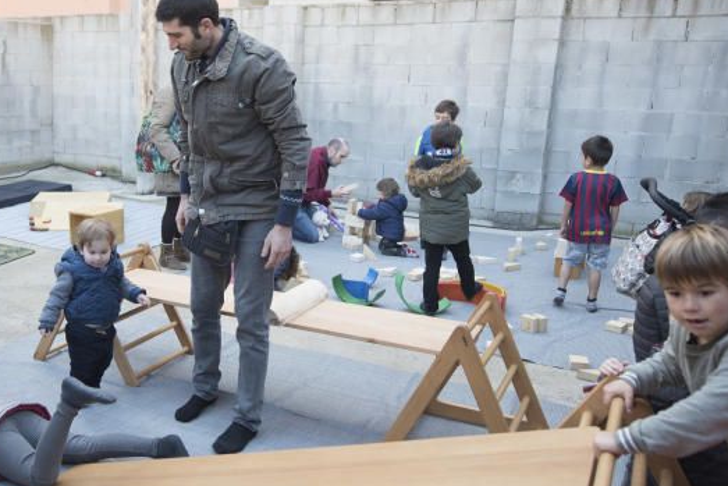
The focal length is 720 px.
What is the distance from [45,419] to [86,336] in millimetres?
568

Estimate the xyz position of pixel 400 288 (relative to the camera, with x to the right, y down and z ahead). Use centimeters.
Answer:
(24, 34, 544)

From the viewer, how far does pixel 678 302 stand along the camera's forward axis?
6.67 ft

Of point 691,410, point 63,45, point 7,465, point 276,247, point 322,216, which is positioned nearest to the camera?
point 691,410

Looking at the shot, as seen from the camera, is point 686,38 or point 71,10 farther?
point 71,10

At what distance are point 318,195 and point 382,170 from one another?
1647 millimetres

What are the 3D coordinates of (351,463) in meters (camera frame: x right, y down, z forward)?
(-0.04, 0.63, 2.11)

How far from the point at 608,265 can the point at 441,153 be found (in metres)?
2.78

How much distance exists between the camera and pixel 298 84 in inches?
347

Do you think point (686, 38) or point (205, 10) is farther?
point (686, 38)

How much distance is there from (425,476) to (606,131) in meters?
6.76

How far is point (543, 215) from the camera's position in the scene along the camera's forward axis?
327 inches

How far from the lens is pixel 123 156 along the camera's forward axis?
9.67 m

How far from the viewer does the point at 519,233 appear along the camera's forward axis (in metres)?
8.18

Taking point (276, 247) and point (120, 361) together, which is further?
point (120, 361)

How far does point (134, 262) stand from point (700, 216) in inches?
112

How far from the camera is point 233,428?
3.18 metres

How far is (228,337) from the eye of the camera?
4.51 m

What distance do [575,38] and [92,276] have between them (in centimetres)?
616

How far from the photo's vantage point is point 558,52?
7.99 meters

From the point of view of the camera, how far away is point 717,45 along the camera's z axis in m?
7.63

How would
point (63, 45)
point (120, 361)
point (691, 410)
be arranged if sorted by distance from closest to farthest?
point (691, 410) → point (120, 361) → point (63, 45)

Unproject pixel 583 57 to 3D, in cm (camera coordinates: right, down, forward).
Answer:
(218, -189, 796)
